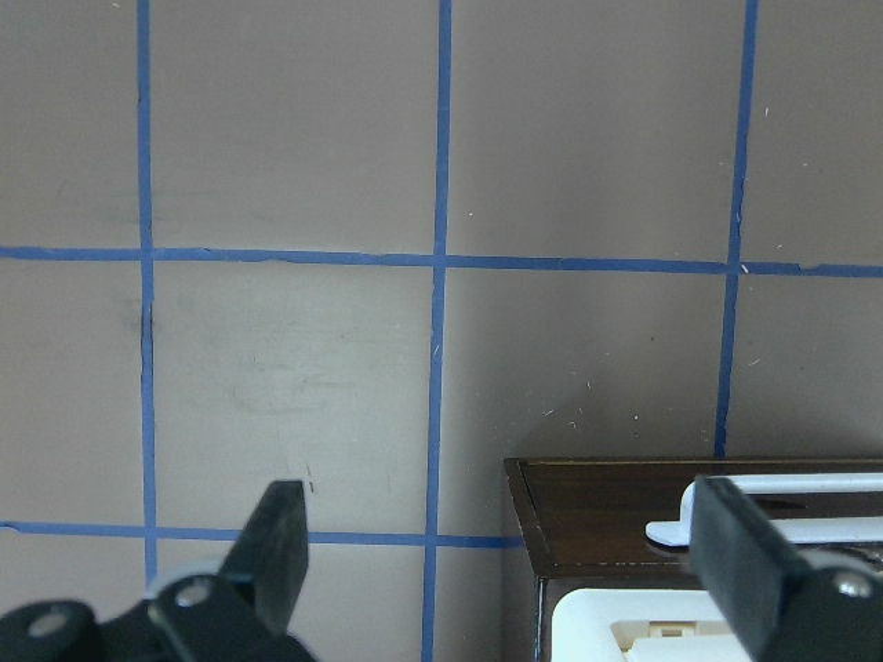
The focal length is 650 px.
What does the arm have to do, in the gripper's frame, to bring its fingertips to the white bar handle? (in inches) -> right 7.7 in, then down 4.4 in, then forward 7.1 in
